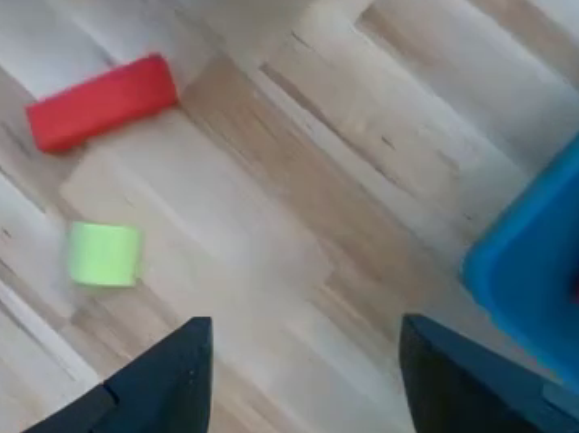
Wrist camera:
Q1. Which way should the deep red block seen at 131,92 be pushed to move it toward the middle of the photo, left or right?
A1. Right

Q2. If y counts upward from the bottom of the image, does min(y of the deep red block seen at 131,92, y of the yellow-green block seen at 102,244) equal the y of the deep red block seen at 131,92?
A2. No

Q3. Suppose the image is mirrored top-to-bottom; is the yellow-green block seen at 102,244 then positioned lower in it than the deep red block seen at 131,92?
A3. No

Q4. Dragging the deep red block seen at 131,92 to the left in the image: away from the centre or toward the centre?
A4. Away from the centre

